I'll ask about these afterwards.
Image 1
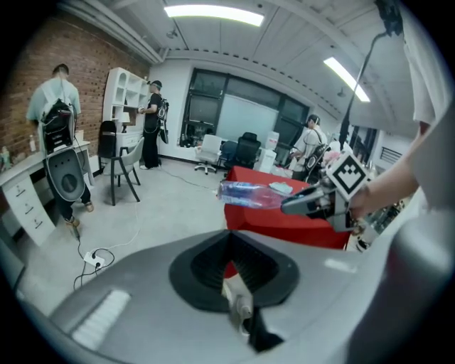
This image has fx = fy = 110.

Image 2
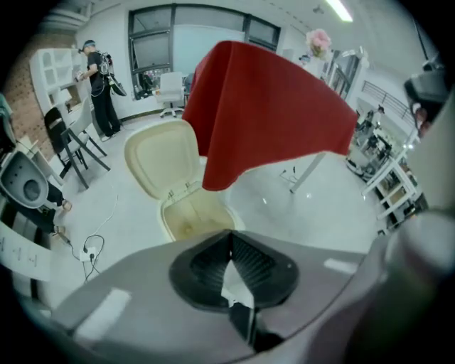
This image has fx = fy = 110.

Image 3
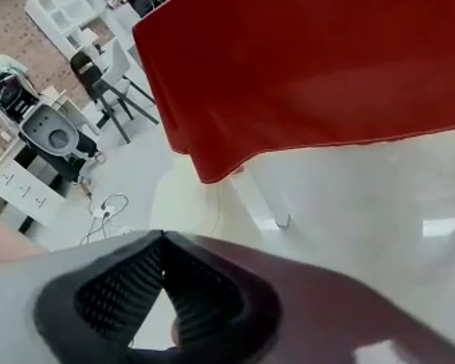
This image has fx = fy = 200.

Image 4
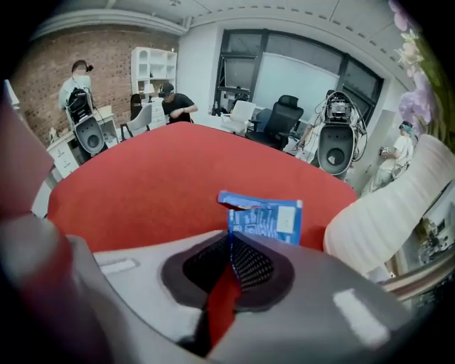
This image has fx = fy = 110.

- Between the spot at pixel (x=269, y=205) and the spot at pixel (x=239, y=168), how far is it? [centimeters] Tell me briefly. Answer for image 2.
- I'd say 65 cm.
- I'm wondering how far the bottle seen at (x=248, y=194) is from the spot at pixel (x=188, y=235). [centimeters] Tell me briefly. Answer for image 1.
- Estimated: 105 cm.
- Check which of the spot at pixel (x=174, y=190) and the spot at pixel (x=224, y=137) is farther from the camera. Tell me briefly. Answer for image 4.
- It's the spot at pixel (x=224, y=137).
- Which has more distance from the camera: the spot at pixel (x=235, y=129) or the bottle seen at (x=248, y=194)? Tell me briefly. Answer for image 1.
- The spot at pixel (x=235, y=129) is more distant.
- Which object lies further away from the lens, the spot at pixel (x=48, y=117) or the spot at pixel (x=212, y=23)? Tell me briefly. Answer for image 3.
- The spot at pixel (x=48, y=117), by depth.
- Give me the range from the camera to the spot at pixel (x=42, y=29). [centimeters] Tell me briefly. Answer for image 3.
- The spot at pixel (x=42, y=29) sits about 132 cm away.
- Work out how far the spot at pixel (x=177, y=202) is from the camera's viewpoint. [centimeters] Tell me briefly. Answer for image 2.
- The spot at pixel (x=177, y=202) sits about 35 cm away.
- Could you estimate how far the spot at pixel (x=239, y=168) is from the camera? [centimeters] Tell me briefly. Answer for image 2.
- 32 cm.
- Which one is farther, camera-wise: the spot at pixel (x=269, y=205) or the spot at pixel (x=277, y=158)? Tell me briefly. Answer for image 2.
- The spot at pixel (x=269, y=205), I'd say.
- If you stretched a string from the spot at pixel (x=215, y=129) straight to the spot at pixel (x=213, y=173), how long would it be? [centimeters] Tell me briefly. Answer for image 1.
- Looks like 127 cm.
